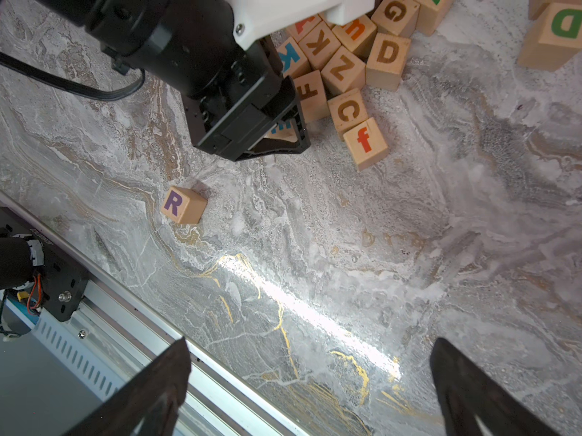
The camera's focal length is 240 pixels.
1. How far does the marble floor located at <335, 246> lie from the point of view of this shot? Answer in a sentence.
From the lens, the marble floor located at <335, 246> is about 24.5 cm away.
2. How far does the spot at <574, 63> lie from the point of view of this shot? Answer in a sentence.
From the lens, the spot at <574, 63> is about 18.6 cm away.
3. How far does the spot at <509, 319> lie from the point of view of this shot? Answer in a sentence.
From the lens, the spot at <509, 319> is about 19.7 cm away.
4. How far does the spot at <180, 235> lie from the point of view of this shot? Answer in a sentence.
From the lens, the spot at <180, 235> is about 30.2 cm away.
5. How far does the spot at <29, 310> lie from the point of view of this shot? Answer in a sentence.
From the lens, the spot at <29, 310> is about 34.9 cm away.
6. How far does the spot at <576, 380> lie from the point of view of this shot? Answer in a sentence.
From the lens, the spot at <576, 380> is about 18.2 cm away.
